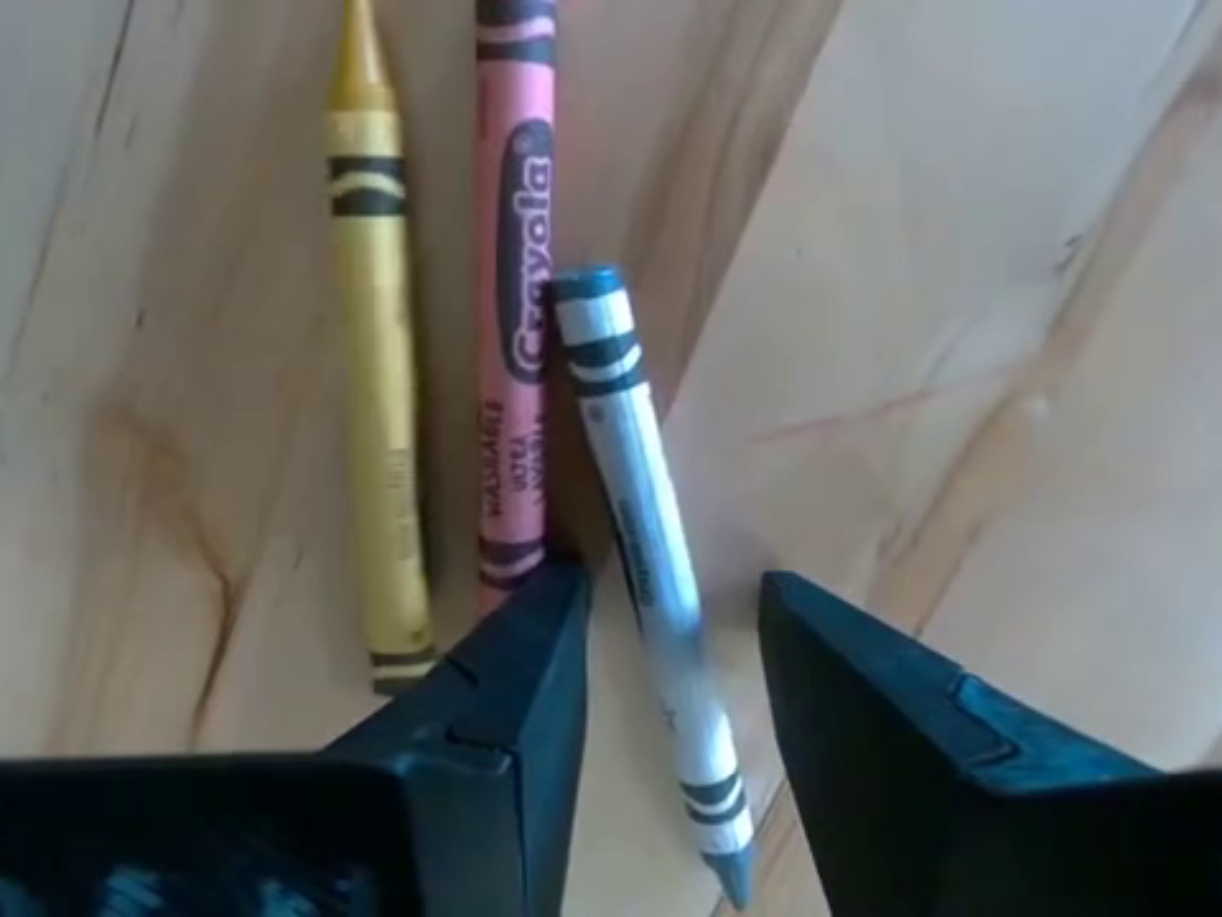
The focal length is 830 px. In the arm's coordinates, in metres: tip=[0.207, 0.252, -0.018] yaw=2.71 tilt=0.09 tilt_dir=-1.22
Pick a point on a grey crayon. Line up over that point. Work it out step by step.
Grey crayon: pixel (645, 546)
Spot straight below the gripper: (694, 600)
Offset right in the image ≈ -0.006 m
Offset up in the image ≈ 0.014 m
Image right, in the arm's axes = (cos(yaw), sin(yaw)) = (cos(2.71), sin(2.71)) = (-0.908, 0.418)
Image up, in the arm's axes = (-sin(yaw), cos(yaw)) = (-0.418, -0.908)
Move = offset right × image right + offset up × image up = -0.006 × (-0.908, 0.418) + 0.014 × (-0.418, -0.908) = (0.000, -0.015) m
New position = tip + move = (0.207, 0.252) + (0.000, -0.015) = (0.207, 0.237) m
Distance to move = √(0.000² + (-0.015)²) = 0.015 m
Lined up before moving (within 0.02 m)? 0.015 < 0.02, so yes
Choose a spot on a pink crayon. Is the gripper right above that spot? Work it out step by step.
Pink crayon: pixel (515, 304)
Spot straight below the gripper: (694, 600)
Offset right in the image ≈ -0.020 m
Offset up in the image ≈ 0.039 m
Image right, in the arm's axes = (cos(yaw), sin(yaw)) = (cos(2.71), sin(2.71)) = (-0.908, 0.418)
Image up, in the arm's axes = (-sin(yaw), cos(yaw)) = (-0.418, -0.908)
Move = offset right × image right + offset up × image up = -0.020 × (-0.908, 0.418) + 0.039 × (-0.418, -0.908) = (0.002, -0.044) m
New position = tip + move = (0.207, 0.252) + (0.002, -0.044) = (0.209, 0.208) m
Distance to move = √(0.002² + (-0.044)²) = 0.044 m
Lined up (within 0.02 m)? 0.044 ≥ 0.02, so no
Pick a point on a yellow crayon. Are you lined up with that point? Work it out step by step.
Yellow crayon: pixel (375, 357)
Spot straight below the gripper: (694, 600)
Offset right in the image ≈ -0.035 m
Offset up in the image ≈ 0.035 m
Image right, in the arm's axes = (cos(yaw), sin(yaw)) = (cos(2.71), sin(2.71)) = (-0.908, 0.418)
Image up, in the arm's axes = (-sin(yaw), cos(yaw)) = (-0.418, -0.908)
Move = offset right × image right + offset up × image up = -0.035 × (-0.908, 0.418) + 0.035 × (-0.418, -0.908) = (0.017, -0.046) m
New position = tip + move = (0.207, 0.252) + (0.017, -0.046) = (0.224, 0.206) m
Distance to move = √(0.017² + (-0.046)²) = 0.049 m
Lined up (within 0.02 m)? 0.049 ≥ 0.02, so no
